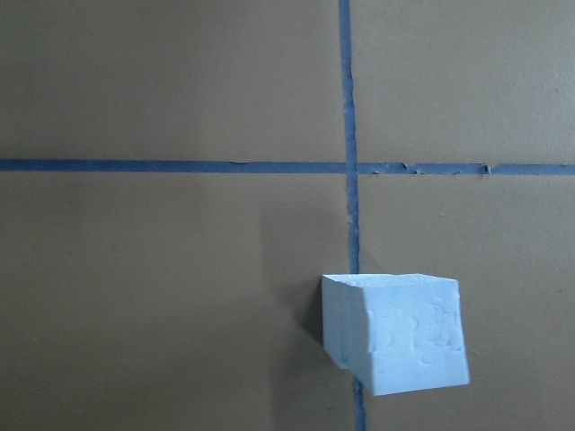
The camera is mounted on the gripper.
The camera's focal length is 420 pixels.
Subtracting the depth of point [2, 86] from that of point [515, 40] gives 6 cm.
